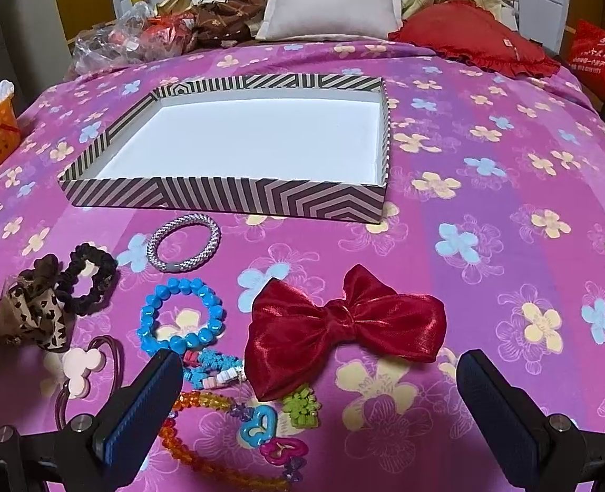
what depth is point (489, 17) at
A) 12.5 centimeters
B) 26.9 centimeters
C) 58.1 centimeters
C
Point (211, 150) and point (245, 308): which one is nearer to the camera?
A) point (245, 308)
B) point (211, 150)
A
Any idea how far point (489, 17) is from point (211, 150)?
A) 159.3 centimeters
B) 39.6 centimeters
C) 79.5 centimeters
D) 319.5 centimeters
C
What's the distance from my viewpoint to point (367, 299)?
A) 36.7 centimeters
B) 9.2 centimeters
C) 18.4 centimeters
C
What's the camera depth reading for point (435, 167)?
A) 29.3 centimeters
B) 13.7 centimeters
A
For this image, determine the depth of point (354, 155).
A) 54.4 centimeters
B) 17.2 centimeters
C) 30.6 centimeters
C
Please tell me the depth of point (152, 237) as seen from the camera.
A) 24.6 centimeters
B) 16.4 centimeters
A
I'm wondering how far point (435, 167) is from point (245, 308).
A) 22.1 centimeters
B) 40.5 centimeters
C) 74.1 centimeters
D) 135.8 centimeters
A
